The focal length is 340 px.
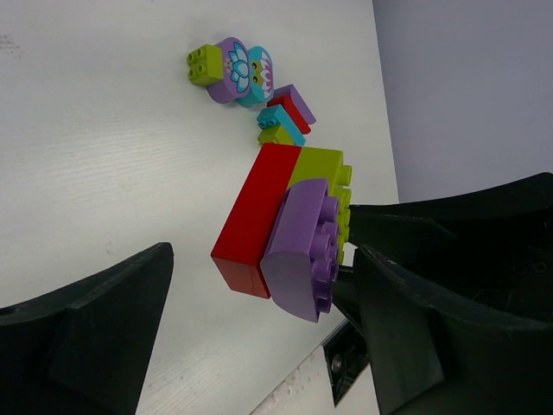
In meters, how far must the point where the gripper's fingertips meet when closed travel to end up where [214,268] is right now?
0.242

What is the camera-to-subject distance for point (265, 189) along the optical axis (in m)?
0.137

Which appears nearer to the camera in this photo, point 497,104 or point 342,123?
point 342,123

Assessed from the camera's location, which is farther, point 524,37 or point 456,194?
point 456,194

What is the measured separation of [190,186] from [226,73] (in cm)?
12.3

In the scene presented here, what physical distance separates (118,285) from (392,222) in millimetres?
138

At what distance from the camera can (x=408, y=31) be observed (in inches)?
25.91

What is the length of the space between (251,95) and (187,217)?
15.4 cm

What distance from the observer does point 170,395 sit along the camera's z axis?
341 mm

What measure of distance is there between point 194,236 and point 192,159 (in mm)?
81

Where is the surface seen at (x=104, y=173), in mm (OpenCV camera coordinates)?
(-147, -34, 293)

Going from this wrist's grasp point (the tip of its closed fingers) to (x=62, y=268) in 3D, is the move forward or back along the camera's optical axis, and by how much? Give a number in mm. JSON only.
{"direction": "forward", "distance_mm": 121}

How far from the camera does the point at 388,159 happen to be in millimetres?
693

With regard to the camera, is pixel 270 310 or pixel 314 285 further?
pixel 270 310

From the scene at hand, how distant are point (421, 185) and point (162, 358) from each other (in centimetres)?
62.9

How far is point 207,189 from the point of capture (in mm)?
371

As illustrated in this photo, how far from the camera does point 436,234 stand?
180 mm

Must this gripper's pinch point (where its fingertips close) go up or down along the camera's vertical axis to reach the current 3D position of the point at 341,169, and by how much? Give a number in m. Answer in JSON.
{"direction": "up", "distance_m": 0.035}

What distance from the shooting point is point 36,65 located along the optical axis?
255mm

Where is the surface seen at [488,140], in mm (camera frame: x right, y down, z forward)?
(407, -136, 630)

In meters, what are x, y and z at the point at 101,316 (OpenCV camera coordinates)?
(-0.046, 0.028, 0.090)

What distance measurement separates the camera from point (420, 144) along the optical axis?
0.713m

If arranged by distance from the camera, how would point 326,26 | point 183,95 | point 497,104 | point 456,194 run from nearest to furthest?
point 183,95 < point 326,26 < point 497,104 < point 456,194

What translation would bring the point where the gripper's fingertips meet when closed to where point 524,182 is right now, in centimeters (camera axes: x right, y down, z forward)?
(12.8, -3.2, 1.4)

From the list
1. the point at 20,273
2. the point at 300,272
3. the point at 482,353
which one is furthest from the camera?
the point at 20,273

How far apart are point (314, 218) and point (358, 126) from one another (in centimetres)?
53.0

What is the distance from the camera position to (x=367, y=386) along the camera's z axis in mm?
641
